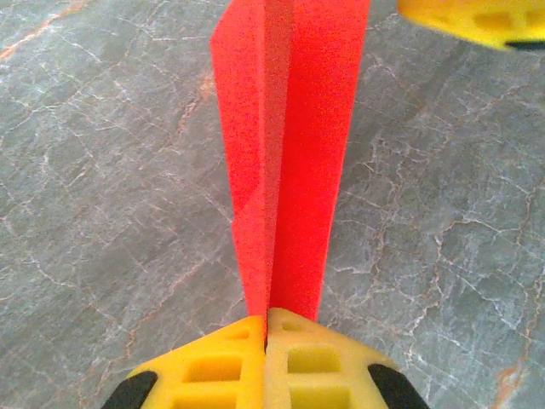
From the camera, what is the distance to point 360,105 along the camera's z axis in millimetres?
156

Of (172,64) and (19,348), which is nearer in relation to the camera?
(19,348)

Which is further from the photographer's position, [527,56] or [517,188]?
[527,56]

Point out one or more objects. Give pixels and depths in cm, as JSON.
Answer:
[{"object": "paper", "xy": [289, 153], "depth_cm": 13.3}]

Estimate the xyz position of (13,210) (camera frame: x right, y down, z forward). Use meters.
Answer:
(-0.107, 0.002, 0.139)

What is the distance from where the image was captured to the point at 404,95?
158 millimetres

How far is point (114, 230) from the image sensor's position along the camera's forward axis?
0.440ft

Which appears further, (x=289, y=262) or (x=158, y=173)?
(x=158, y=173)

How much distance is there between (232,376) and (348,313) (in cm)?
6.1

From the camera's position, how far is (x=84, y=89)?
0.16 meters

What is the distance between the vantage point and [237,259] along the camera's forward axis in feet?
0.42

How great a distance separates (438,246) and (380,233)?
2.2 cm

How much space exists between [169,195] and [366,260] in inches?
3.27

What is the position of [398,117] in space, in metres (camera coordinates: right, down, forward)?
(0.060, -0.040, 0.153)

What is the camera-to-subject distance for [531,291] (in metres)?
0.12

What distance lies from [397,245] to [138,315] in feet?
0.33

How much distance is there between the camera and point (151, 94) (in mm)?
162

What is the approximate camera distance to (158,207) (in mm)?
138
